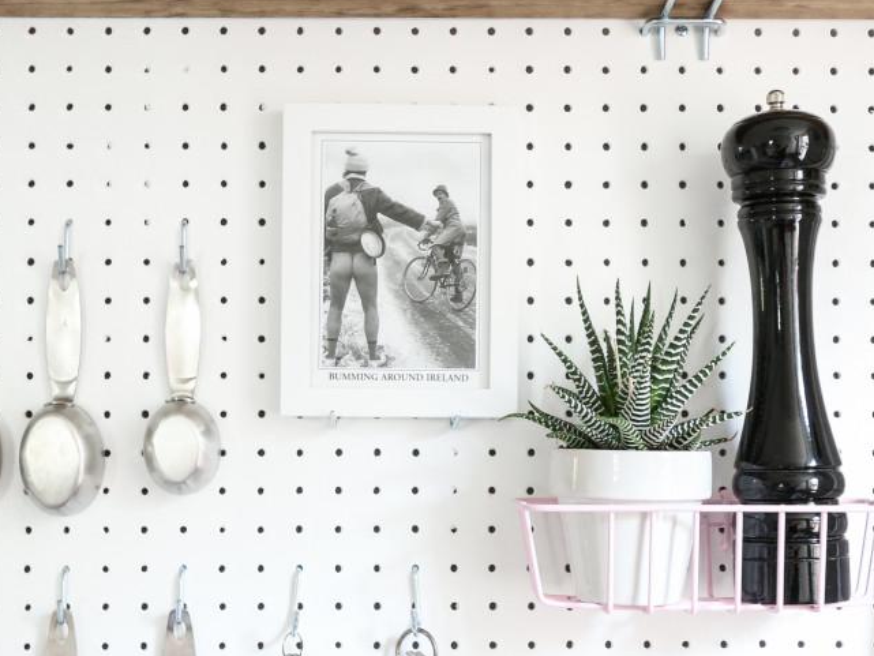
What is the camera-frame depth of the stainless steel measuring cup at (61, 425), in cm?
92.3
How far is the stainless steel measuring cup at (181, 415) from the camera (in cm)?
92.8
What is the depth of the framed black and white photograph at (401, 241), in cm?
94.2
